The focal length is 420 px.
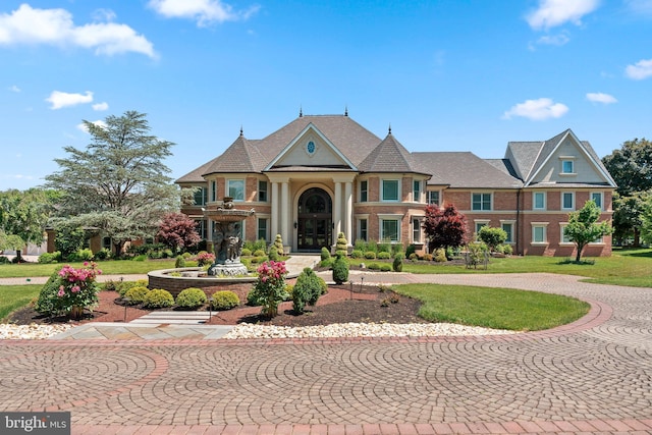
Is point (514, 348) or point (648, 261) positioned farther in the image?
point (648, 261)

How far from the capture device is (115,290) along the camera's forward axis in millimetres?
15562

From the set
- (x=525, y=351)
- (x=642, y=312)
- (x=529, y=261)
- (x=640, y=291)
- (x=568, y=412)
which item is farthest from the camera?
(x=529, y=261)

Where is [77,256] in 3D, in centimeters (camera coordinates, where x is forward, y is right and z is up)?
(3075, -1826, -285)

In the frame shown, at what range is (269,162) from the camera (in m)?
34.7

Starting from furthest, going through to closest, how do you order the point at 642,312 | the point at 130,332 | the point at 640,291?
1. the point at 640,291
2. the point at 642,312
3. the point at 130,332

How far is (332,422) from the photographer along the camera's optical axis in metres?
4.97

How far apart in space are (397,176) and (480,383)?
1051 inches

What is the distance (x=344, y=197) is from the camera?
32.6 meters

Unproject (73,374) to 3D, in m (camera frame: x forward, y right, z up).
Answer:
(6.78, -4.09, -2.54)

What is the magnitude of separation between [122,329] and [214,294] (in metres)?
2.75

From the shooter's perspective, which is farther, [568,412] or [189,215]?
[189,215]

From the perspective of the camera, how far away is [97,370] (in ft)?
23.0

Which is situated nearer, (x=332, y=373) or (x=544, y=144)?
(x=332, y=373)

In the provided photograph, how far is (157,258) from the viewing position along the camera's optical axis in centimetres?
3138

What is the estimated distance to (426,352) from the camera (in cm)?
783

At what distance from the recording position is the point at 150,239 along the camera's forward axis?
36219mm

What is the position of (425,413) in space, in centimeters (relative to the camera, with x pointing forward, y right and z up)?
(519, 123, -243)

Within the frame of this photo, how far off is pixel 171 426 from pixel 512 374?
5074 millimetres

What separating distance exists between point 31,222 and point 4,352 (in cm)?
3382

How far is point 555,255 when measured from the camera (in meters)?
36.7

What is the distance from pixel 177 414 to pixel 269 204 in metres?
29.0

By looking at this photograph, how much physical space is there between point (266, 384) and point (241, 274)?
918cm
